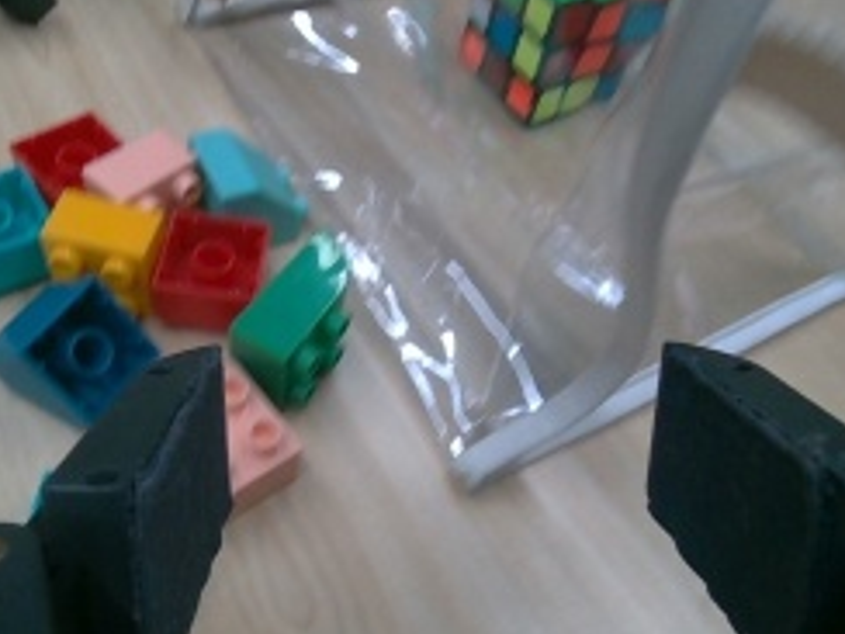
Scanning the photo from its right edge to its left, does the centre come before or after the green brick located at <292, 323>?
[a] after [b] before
[b]
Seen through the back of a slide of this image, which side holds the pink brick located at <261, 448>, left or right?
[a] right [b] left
[a]
